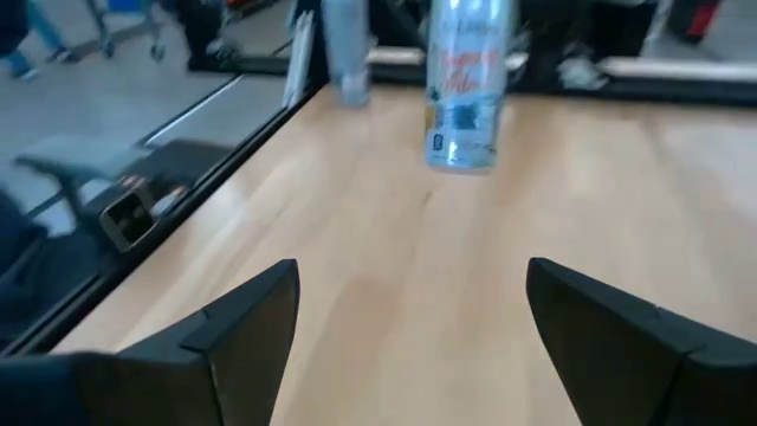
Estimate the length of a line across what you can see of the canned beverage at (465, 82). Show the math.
Actual size ~ 5.4 cm
Endpoints: (427, 80), (504, 86)
Size in the image = sqrt((504 - 427)**2 + (86 - 80)**2) = 77 px
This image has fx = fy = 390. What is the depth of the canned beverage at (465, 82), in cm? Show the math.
Depth = focal length * actual size / size in the image = 390 * 5.4 / 77 = 27.4 cm
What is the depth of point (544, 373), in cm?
24.8
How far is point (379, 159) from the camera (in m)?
0.464
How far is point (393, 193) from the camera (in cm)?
40.9
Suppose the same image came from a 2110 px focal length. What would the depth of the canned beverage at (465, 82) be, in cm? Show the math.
Depth = focal length * actual size / size in the image = 2110 * 5.4 / 77 = 148.0 cm
